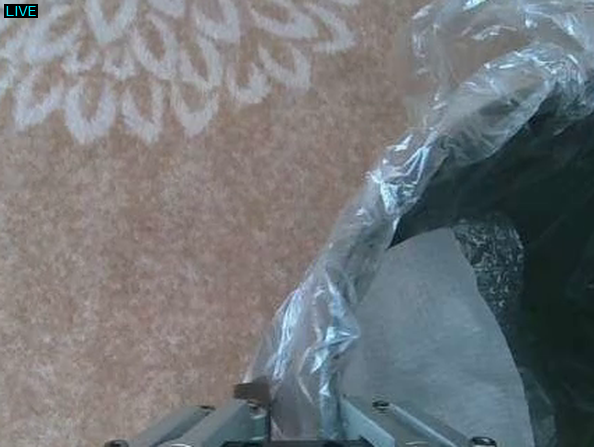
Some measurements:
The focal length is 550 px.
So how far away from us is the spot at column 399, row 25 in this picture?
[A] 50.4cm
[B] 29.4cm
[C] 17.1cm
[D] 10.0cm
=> A
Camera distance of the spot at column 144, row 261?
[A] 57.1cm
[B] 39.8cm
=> B
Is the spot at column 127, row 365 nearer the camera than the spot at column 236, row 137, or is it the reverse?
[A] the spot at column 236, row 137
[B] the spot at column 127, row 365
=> B
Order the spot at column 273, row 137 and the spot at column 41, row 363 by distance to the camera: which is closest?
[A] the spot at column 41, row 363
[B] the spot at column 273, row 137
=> A
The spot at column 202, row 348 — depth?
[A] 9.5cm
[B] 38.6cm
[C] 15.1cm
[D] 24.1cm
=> B
